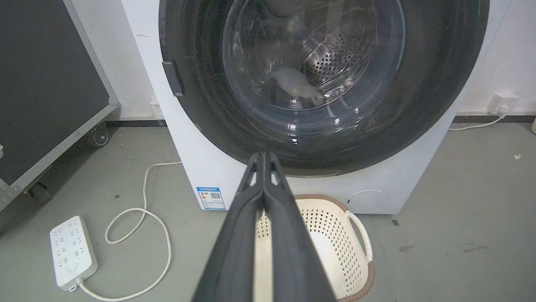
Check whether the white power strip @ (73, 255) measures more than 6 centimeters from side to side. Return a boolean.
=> true
